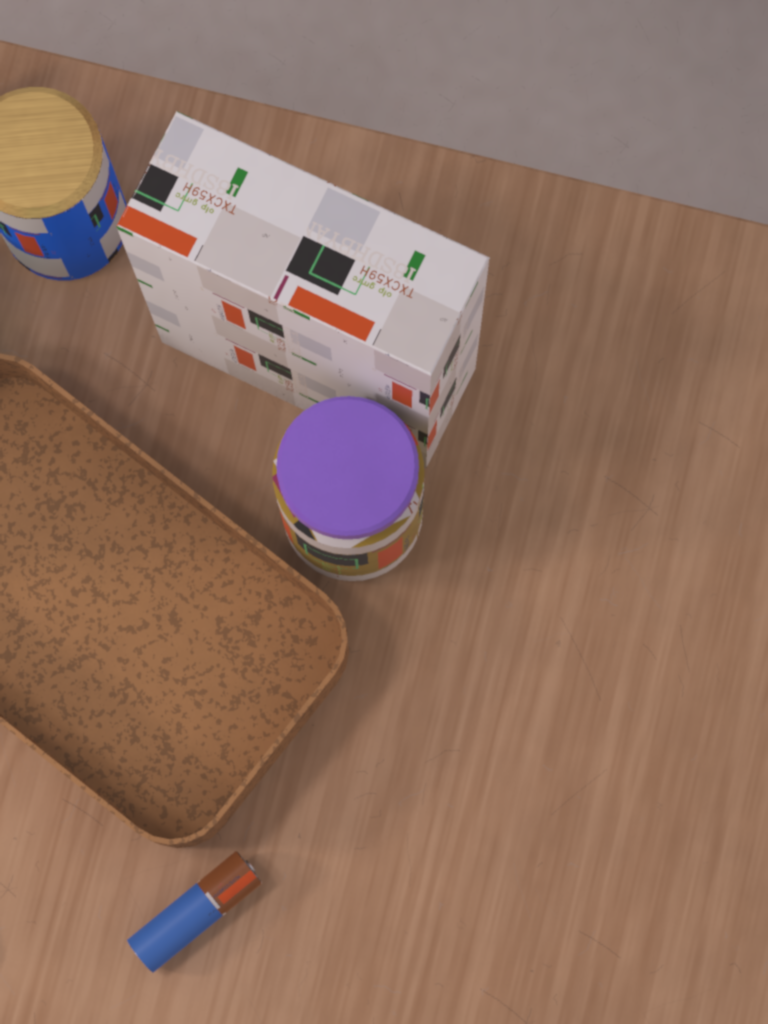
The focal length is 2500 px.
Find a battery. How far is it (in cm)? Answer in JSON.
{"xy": [194, 911], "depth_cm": 123.6}
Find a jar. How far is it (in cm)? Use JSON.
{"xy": [350, 487], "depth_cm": 115.9}
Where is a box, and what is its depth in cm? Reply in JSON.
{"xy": [302, 281], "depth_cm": 109.2}
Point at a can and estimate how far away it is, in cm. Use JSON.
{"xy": [56, 186], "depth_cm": 119.6}
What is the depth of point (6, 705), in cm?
127.0
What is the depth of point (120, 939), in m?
1.255
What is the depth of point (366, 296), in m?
1.090
